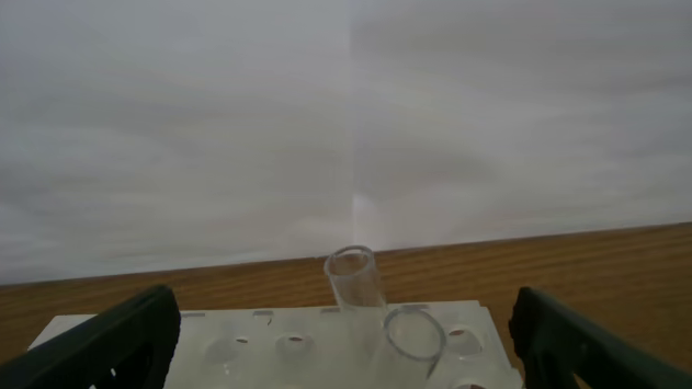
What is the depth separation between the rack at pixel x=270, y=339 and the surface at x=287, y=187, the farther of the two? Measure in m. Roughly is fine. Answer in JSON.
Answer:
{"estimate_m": 0.12}
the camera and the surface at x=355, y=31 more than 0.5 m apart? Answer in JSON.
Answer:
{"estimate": false}
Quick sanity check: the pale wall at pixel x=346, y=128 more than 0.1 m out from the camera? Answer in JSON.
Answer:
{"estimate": true}
